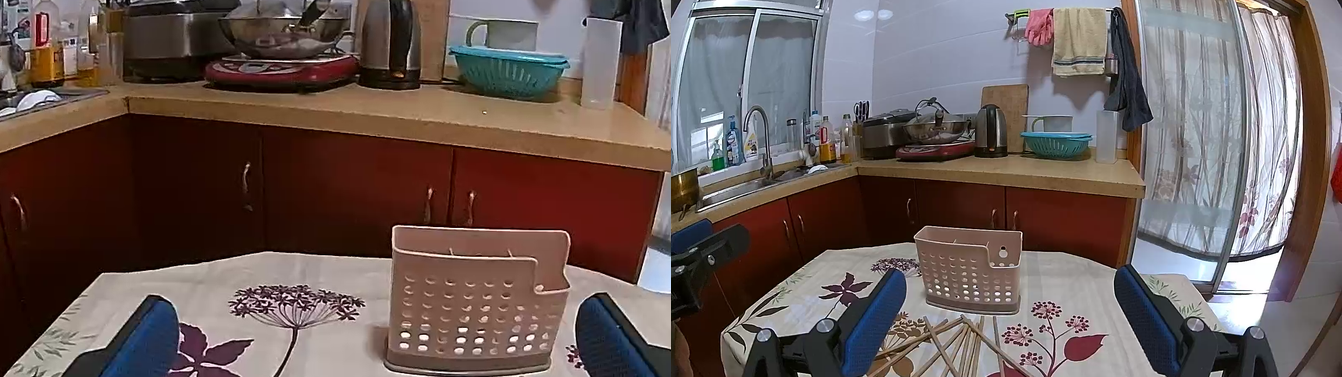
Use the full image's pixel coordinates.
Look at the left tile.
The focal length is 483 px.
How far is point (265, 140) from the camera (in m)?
0.894
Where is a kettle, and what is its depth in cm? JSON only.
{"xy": [391, 37], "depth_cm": 105.5}
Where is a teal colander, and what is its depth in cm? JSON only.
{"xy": [509, 68], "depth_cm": 102.0}
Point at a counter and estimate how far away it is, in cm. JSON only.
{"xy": [380, 115], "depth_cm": 81.2}
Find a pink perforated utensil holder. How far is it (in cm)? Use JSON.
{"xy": [477, 310], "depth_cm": 44.5}
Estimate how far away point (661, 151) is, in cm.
69.0
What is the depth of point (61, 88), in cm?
103.2
